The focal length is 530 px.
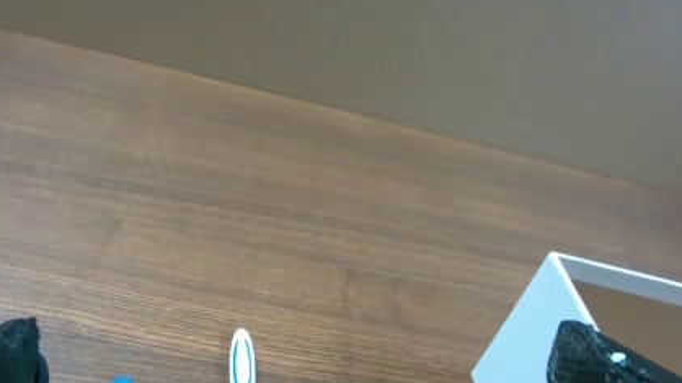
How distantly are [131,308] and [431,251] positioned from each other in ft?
0.790

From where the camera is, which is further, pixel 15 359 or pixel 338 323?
pixel 338 323

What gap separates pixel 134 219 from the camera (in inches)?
14.25

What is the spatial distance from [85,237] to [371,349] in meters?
0.196

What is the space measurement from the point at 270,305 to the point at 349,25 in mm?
345

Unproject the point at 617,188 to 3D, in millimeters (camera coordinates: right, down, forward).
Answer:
(335, -5, 672)

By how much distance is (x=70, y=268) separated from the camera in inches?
12.19

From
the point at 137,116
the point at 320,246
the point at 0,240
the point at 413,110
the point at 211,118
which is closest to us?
the point at 0,240

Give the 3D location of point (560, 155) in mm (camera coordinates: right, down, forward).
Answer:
(269, -45, 676)

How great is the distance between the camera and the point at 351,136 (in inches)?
22.61

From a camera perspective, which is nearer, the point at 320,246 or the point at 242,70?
the point at 320,246

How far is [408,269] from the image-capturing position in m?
0.412

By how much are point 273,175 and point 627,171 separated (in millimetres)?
480

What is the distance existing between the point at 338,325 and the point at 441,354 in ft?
0.225

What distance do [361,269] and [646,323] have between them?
0.177 meters

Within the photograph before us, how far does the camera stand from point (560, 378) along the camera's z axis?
3.83 inches

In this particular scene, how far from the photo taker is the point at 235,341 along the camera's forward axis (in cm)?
29.9

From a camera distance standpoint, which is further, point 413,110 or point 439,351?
point 413,110

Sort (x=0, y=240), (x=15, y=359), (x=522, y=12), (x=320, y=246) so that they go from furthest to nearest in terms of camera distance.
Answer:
(x=522, y=12) > (x=320, y=246) > (x=0, y=240) > (x=15, y=359)

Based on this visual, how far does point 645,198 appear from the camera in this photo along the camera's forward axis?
0.673m

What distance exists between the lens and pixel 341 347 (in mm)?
328

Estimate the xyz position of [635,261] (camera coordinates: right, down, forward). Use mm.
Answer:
(280, 66, 533)

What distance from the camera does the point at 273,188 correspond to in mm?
448
